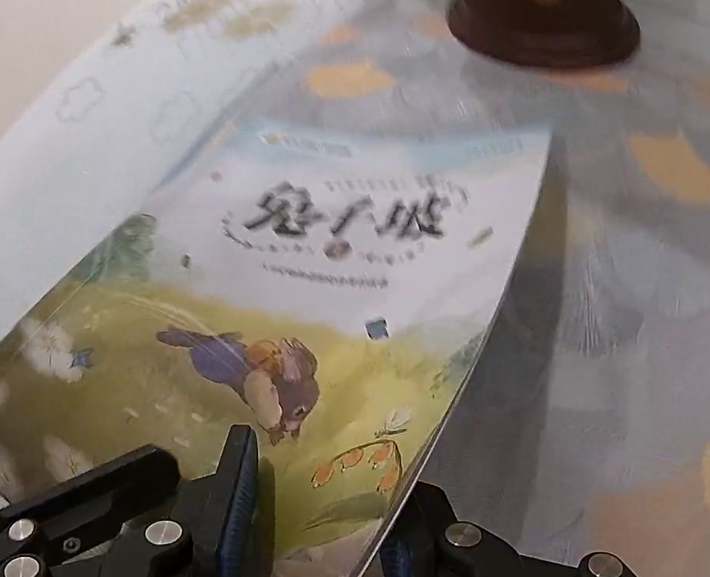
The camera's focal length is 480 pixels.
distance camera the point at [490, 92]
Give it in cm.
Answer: 23.7
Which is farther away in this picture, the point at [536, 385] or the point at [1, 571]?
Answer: point at [536, 385]
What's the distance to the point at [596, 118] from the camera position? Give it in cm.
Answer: 21.2
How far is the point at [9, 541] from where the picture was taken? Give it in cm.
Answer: 7.6
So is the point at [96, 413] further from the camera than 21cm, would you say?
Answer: No.
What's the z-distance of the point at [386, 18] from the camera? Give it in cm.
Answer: 31.2
